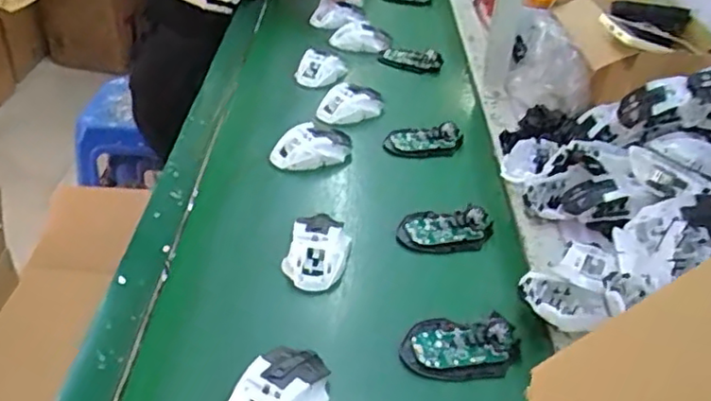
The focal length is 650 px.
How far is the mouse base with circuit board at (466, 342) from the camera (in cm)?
63.5
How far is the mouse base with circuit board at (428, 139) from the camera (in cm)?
95.3
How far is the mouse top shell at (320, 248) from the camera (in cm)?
73.2
